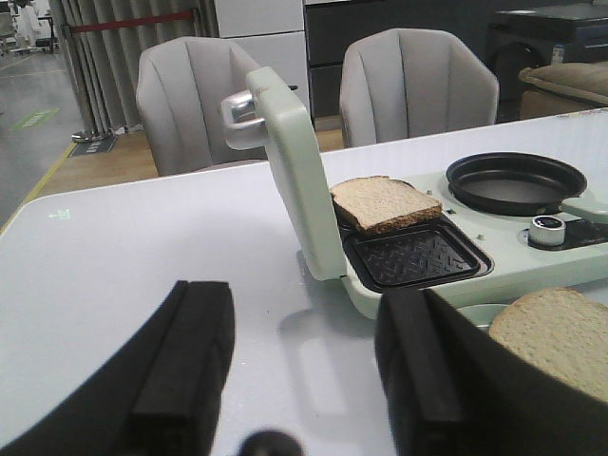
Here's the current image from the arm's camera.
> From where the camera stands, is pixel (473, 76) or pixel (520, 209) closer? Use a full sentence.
In the comparison between pixel (473, 76) and pixel (520, 209), the closer to the camera is pixel (520, 209).
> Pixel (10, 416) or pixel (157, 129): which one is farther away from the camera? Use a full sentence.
Between pixel (157, 129) and pixel (10, 416), the one that lies farther from the camera is pixel (157, 129).
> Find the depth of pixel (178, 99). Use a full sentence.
Along the camera's viewing axis, pixel (178, 99) is 1.65 m out.
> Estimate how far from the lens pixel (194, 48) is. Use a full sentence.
The distance from the camera to pixel (194, 48) is 1.68 m.
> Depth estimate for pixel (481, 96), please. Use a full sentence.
Pixel (481, 96) lies at roughly 1.37 m from the camera.
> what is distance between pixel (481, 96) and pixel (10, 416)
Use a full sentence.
The distance of pixel (481, 96) from pixel (10, 416) is about 1.33 m.
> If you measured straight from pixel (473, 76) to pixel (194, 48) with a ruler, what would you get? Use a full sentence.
The vector from pixel (473, 76) to pixel (194, 48) has a length of 0.96 m.
